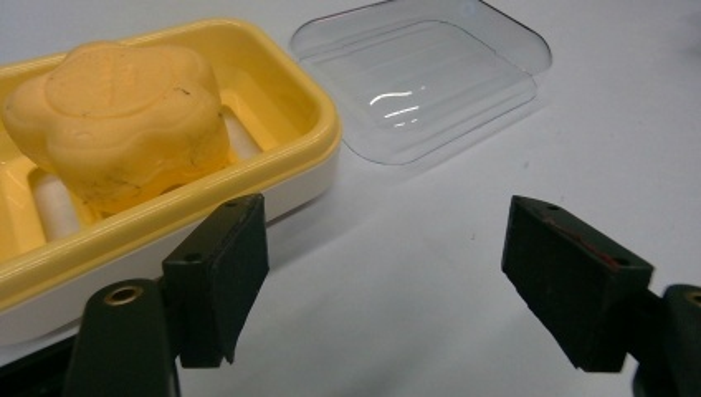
Taking 7.3 cm as the threshold, is point (395, 161) beyond it from the camera? Yes or no?

Yes.

Are the camera and the flower-shaped soap at (119, 116) separated by more than 20 cm? Yes or no?

No.

How far into the scene is point (591, 282), counting from the camera?

About 6.8 cm.

What's the depth to point (273, 308)?

About 12.1 cm.

